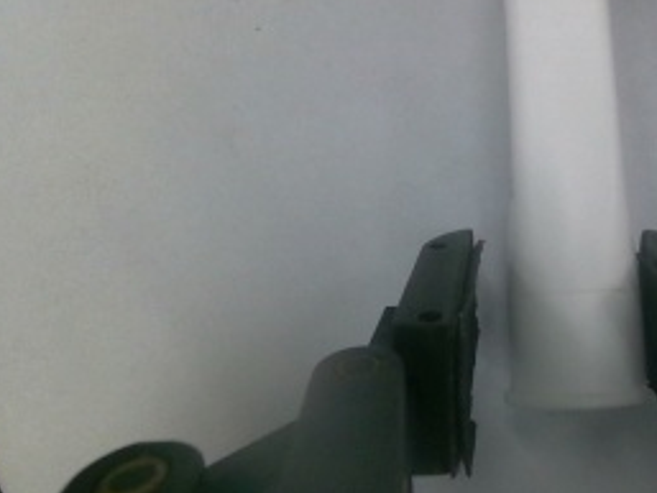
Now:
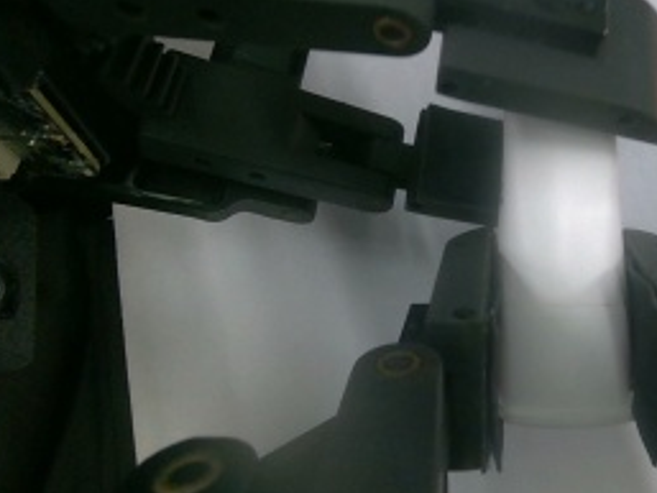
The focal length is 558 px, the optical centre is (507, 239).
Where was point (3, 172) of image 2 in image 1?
moved
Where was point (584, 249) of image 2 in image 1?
moved
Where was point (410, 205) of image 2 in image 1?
moved
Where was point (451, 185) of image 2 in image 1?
moved
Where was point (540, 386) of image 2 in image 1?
moved
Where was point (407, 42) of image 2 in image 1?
moved
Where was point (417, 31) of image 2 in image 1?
moved
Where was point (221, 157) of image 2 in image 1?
moved
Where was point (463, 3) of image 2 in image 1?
moved
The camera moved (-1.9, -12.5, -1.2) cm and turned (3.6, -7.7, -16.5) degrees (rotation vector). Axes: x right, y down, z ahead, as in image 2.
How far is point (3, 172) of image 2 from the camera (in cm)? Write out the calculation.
In image 1: it moved, so can't triangulate
Depth by eye ~ 10.1 cm
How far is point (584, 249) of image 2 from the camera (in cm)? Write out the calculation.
In image 1: it moved, so can't triangulate
Depth by eye ~ 7.8 cm
